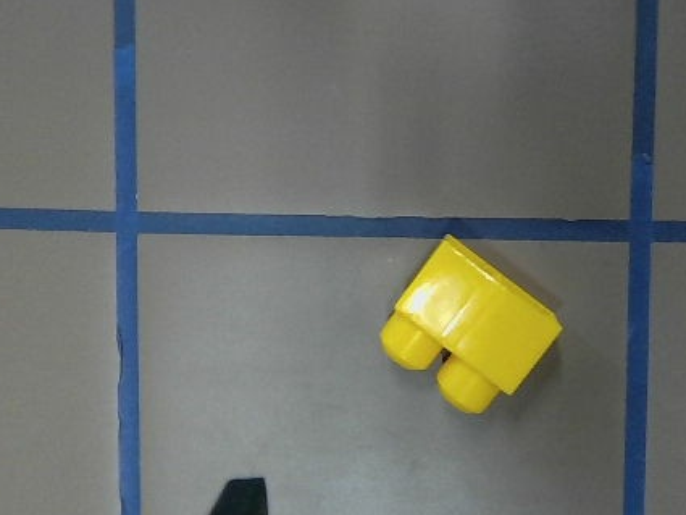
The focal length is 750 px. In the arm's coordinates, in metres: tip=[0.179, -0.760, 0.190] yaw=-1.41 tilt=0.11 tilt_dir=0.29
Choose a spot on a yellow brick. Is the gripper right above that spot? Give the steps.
Yellow brick: pixel (472, 328)
Spot straight below the gripper: (481, 353)
Error right in the image ≈ -0.004 m
Error up in the image ≈ 0.011 m
Image right, in the arm's axes = (cos(yaw), sin(yaw)) = (cos(-1.41), sin(-1.41)) = (0.160, -0.987)
Image up, in the arm's axes = (-sin(yaw), cos(yaw)) = (0.987, 0.160)
Move = error right × image right + error up × image up = -0.004 × (0.160, -0.987) + 0.011 × (0.987, 0.160) = (0.010, 0.006) m
New position = tip + move = (0.179, -0.760) + (0.010, 0.006) = (0.189, -0.754) m
Length of the move = √(0.010² + 0.006²) = 0.012 m
Lined up (within 0.02 m)? 0.012 < 0.02, so yes
